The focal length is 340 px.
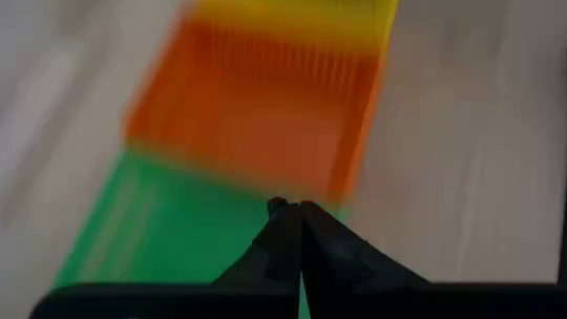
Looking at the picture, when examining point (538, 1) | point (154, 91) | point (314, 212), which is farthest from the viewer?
point (538, 1)

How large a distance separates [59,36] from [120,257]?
234 mm

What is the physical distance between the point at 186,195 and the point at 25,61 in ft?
0.718

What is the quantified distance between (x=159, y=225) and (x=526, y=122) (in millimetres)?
304

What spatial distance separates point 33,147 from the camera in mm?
284

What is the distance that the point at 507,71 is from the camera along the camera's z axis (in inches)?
11.65

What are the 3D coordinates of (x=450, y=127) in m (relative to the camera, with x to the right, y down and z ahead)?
(0.135, -0.026, 0.279)

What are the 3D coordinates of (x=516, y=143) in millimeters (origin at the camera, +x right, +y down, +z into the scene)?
(184, -13, 274)

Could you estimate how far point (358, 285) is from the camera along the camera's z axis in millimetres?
58

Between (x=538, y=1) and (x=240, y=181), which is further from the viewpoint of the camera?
(x=538, y=1)

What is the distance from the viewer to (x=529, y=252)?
0.245m

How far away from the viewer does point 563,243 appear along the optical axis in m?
0.246

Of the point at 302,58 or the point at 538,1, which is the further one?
the point at 538,1

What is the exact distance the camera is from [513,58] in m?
0.300

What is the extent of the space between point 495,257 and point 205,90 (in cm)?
25.8

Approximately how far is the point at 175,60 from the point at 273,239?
0.218m

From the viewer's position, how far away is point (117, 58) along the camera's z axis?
0.314 metres

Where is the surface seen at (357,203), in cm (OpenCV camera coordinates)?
(5.6, 3.3, 26.0)

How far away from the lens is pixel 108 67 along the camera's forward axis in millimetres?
311

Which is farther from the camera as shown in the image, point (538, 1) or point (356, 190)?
point (538, 1)

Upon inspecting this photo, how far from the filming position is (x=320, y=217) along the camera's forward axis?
9.1 centimetres

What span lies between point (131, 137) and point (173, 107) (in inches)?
2.17

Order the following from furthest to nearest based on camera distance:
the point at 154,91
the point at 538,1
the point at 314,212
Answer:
the point at 538,1
the point at 154,91
the point at 314,212
